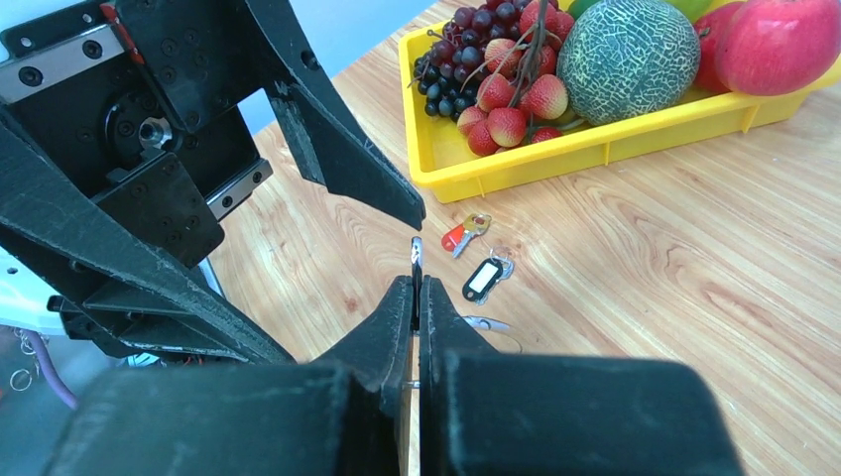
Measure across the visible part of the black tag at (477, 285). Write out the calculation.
Physical size ≈ 4.7 cm
Opposite edges: (467, 299), (498, 261)
Size in pixels = √((498 - 467)² + (299 - 261)²) = 49 px
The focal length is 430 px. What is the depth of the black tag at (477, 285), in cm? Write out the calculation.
Distance from the camera = focal length · physical size / size in pixels = 430 · 4.7 / 49 = 41.2 cm
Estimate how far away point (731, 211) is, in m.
0.369
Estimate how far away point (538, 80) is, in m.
0.397
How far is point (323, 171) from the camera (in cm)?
20.3
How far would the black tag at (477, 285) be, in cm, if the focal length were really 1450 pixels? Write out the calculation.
Distance from the camera = focal length · physical size / size in pixels = 1450 · 4.7 / 49 = 139.1 cm
